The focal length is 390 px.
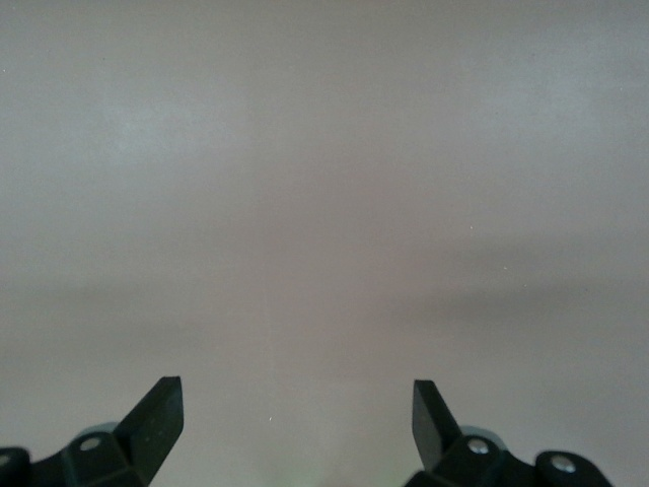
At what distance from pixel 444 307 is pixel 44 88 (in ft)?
2.105

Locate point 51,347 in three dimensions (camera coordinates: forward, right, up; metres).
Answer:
(0.600, -0.426, -0.158)

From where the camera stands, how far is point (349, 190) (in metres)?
0.552

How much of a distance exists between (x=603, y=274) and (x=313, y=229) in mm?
430

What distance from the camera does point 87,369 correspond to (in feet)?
1.989

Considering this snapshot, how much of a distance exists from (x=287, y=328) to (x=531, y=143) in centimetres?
43.6

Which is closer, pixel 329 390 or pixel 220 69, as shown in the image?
pixel 220 69

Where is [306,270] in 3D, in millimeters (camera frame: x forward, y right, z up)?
(574, -30, -37)

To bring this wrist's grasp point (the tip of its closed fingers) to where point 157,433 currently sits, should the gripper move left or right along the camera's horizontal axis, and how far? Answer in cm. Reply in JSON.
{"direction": "left", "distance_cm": 4.4}

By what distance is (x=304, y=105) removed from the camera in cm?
53.2

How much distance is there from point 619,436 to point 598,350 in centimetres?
15.5

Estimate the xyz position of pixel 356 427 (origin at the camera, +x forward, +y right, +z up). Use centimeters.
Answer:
(62.1, 4.7, -29.0)

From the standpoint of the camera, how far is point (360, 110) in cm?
53.2

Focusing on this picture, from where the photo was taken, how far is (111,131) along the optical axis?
0.540m

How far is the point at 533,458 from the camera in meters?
0.625

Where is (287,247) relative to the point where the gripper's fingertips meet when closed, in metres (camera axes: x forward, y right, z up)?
(0.404, -0.046, 0.057)

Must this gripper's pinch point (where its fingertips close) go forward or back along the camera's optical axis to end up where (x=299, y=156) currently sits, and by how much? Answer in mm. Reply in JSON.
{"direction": "forward", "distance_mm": 381}

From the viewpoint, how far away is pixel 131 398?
2.017 feet

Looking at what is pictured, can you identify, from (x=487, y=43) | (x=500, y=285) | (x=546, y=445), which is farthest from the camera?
(x=546, y=445)

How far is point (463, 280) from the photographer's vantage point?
0.575 meters

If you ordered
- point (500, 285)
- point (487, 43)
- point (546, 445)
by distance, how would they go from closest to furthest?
point (487, 43) → point (500, 285) → point (546, 445)

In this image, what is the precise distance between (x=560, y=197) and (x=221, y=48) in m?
0.510

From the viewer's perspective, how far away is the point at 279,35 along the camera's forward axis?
51.5 centimetres

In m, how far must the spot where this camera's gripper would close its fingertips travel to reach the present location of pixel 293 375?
0.466

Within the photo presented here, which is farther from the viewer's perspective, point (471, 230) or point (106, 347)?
point (106, 347)

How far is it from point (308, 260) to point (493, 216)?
10.66 inches
